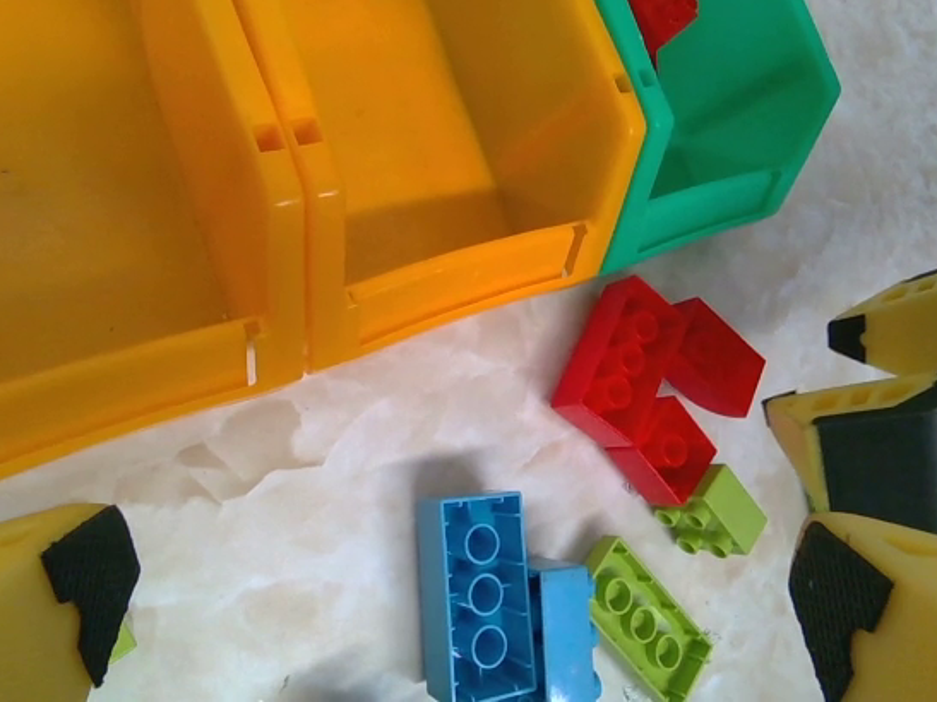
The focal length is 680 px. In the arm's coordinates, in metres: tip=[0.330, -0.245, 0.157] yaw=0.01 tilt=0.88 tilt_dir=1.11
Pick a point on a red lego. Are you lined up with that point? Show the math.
Red lego: at (631, 338)
Going straight down, the gripper lands at: (242, 518)
Error right in the image ~ 0.143 m
Error up in the image ~ 0.072 m
Image right, in the arm's axes = (cos(yaw), sin(yaw)) = (cos(0.01), sin(0.01)) = (1.000, 0.010)
Image up, in the arm's axes = (-sin(yaw), cos(yaw)) = (-0.010, 1.000)
Move = error right * image right + error up * image up = 0.143 * (1.000, 0.010) + 0.072 * (-0.010, 1.000) = (0.142, 0.073) m
Target = tip + move = (0.330, -0.245) + (0.142, 0.073) = (0.472, -0.172) m
Distance to move = sqrt(0.142**2 + 0.073**2) = 0.160 m
Lined up (within 0.02 m)? 0.160 >= 0.02, so no
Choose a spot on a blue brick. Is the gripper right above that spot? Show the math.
Blue brick: at (475, 600)
Going straight down, the gripper lands at: (242, 518)
Error right in the image ~ 0.076 m
Error up in the image ~ -0.026 m
Image right, in the arm's axes = (cos(yaw), sin(yaw)) = (cos(0.01), sin(0.01)) = (1.000, 0.010)
Image up, in the arm's axes = (-sin(yaw), cos(yaw)) = (-0.010, 1.000)
Move = error right * image right + error up * image up = 0.076 * (1.000, 0.010) + (-0.026) * (-0.010, 1.000) = (0.076, -0.025) m
Target = tip + move = (0.330, -0.245) + (0.076, -0.025) = (0.406, -0.270) m
Distance to move = sqrt(0.076**2 + (-0.025)**2) = 0.080 m
Lined up (within 0.02 m)? 0.080 >= 0.02, so no
